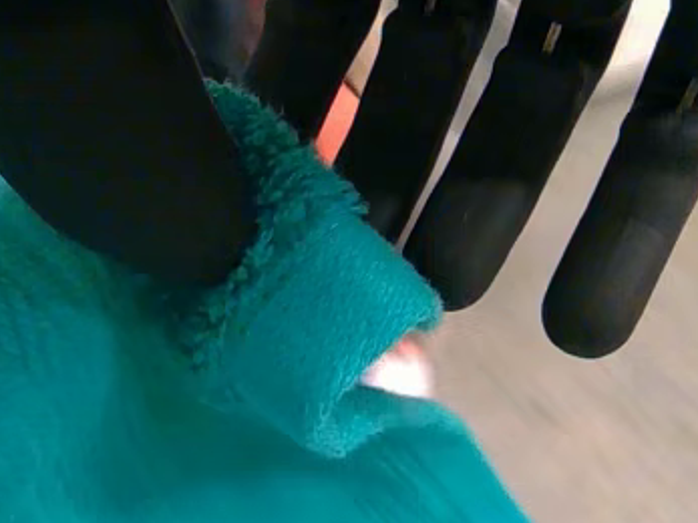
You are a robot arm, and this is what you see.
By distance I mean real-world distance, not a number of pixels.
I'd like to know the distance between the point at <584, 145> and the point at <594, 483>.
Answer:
0.371 metres
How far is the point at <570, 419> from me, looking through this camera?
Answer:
0.647 metres
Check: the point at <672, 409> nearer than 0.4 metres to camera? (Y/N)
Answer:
N
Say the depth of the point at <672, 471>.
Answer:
0.586 metres
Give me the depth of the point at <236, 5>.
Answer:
0.421 metres
